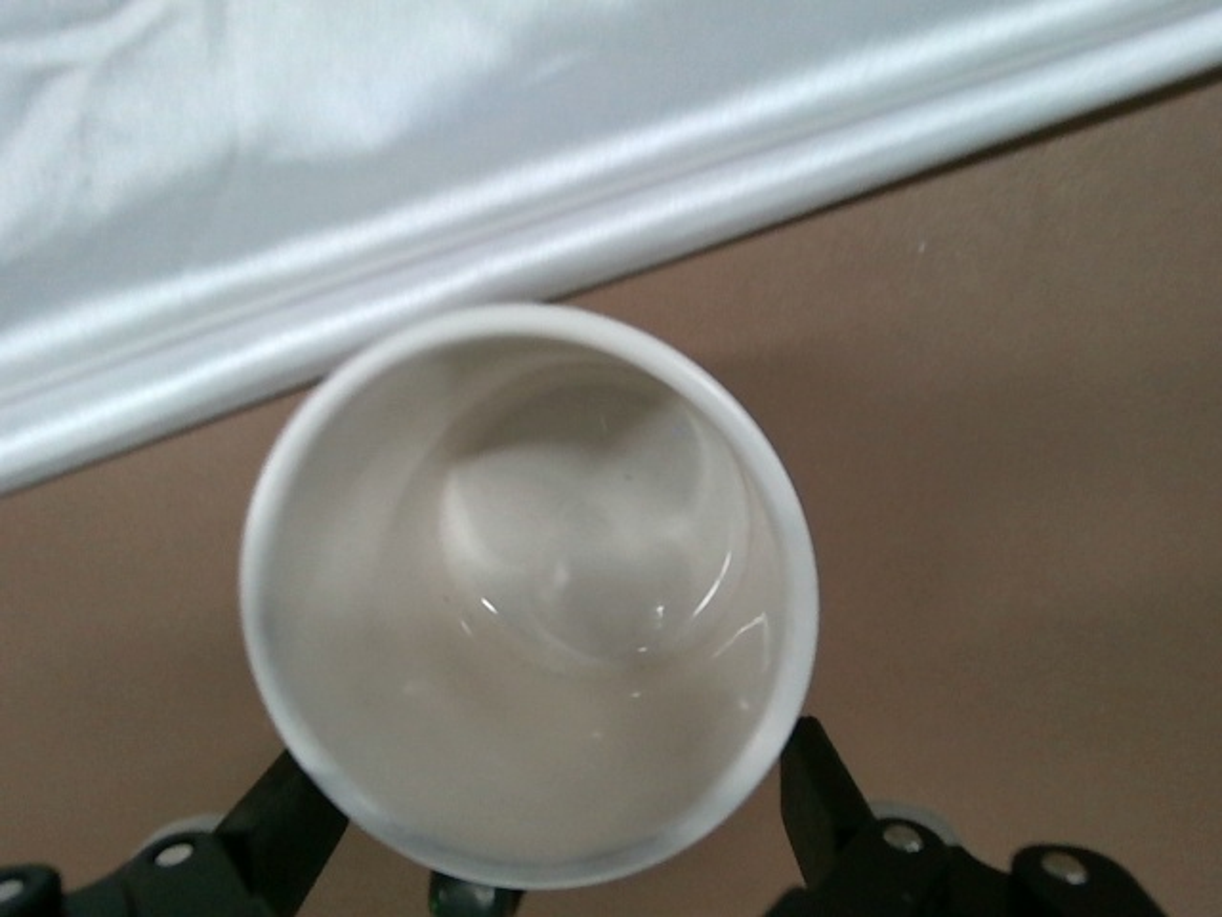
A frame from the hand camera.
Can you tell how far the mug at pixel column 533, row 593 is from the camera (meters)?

0.188m, roughly.

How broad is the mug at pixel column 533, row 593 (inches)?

Around 3.8in across.

